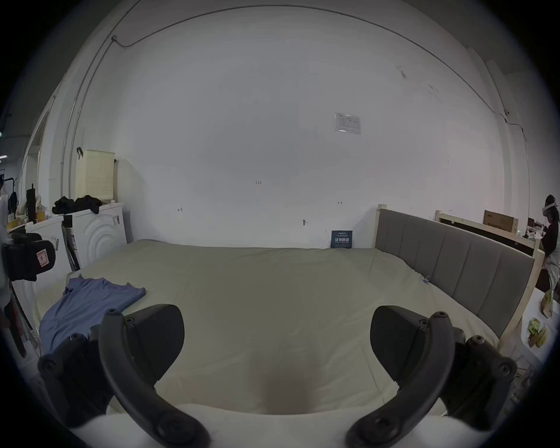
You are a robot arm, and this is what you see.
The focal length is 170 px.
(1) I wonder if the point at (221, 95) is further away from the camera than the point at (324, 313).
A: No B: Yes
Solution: B
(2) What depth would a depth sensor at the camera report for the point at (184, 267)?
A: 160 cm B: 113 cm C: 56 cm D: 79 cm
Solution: D
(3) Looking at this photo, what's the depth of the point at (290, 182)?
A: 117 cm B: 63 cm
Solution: A
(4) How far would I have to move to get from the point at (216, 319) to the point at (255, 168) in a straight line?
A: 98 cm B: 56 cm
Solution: A
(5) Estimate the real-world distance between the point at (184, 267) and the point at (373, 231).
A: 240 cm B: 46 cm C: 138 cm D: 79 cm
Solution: C
